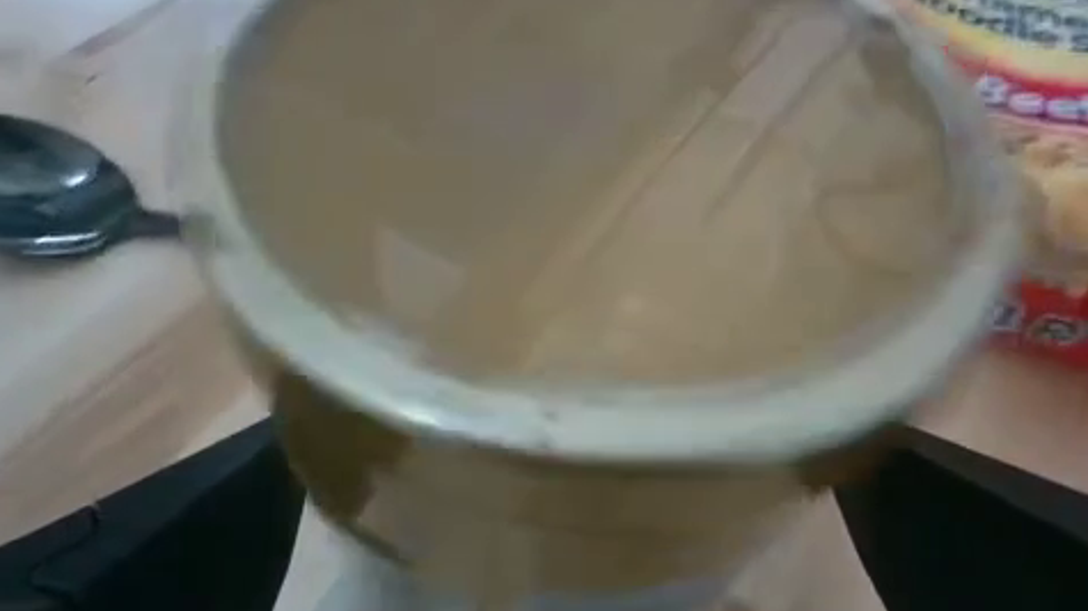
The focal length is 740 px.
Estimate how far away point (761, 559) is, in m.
0.144
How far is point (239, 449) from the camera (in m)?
0.089
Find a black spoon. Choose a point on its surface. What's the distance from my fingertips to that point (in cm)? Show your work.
Where the fingertips would meet: pixel (581, 447), depth ≈ 11.0 cm
Black spoon: pixel (1, 177), depth ≈ 16.6 cm
Forward = object depth - fingertip depth = 16.6 - 11.0 = 5.6 cm
Right of the fingertips ≈ -12.6 cm
Down from the fingertips ≈ -5.1 cm
Distance = √(forward² + right² + down²) = √(5.6² + (-12.6)² + (-5.1)²) = 14.7 cm
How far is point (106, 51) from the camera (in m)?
0.226
